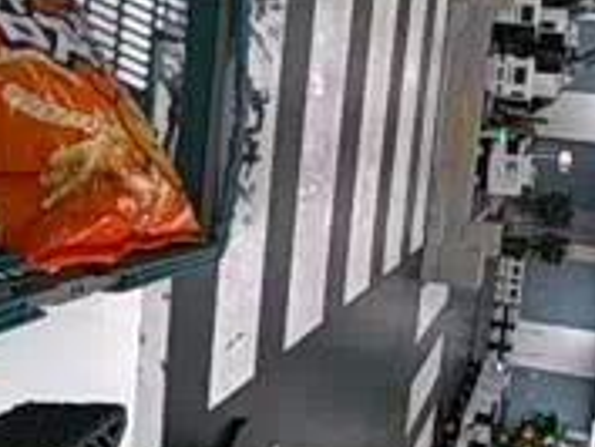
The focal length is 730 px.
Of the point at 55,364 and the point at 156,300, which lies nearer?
the point at 55,364

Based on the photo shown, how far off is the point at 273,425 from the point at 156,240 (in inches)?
124.62

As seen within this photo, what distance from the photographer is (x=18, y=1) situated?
0.409 m

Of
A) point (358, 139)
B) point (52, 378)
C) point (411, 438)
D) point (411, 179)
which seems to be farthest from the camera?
point (411, 438)

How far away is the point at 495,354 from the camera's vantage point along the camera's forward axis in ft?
47.122

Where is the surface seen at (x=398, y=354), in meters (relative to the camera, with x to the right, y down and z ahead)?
(0.876, 1.120, 6.226)

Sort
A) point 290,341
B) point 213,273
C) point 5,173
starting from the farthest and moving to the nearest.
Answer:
1. point 290,341
2. point 213,273
3. point 5,173

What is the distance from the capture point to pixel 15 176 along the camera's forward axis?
38.2 centimetres

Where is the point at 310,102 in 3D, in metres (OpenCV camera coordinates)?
(0.070, -0.551, 3.320)

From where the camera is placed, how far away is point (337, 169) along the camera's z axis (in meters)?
3.827

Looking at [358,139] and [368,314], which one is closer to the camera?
[358,139]

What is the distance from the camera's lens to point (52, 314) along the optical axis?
61.7 cm

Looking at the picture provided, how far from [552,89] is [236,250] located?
7838 millimetres

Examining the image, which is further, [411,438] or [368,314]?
[411,438]

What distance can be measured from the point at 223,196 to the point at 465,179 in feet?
23.703

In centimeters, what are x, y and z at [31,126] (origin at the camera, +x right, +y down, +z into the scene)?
(-13.0, -4.9, 38.1)

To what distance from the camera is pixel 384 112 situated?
4567mm

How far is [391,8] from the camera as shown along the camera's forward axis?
4.405m

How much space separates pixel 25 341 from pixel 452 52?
6432mm

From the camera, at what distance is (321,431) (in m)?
4.219

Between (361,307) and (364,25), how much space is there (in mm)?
1799

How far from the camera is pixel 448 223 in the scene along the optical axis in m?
7.053

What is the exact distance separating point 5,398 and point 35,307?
0.266 m
